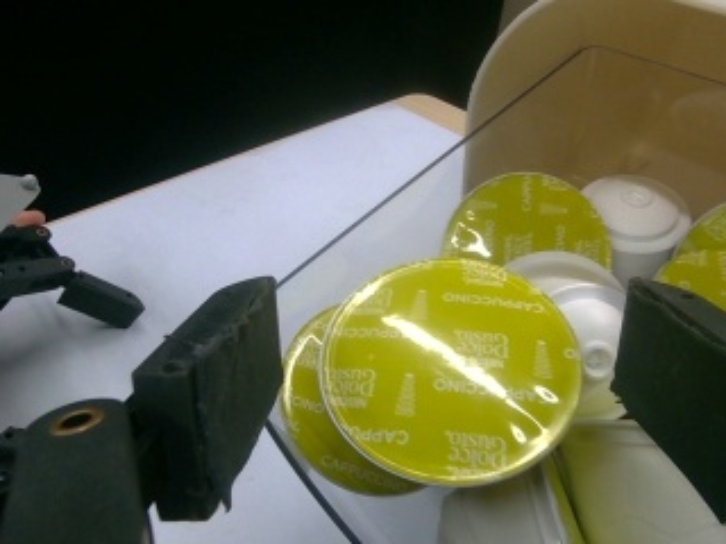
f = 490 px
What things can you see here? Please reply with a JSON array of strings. ["coffee capsules with yellow-green lids", "clear-sided container", "black gripper fingers", "white tabletop", "black jointed mechanical part at the left"]
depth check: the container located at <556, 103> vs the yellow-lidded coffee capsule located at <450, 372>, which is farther container
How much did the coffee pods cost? The photo doesn't show what they cost, so I can't tell.
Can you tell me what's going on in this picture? A dark robot gripper is open over a clear-sided container holding coffee capsules with shiny yellow-green lids, set on a white tabletop.
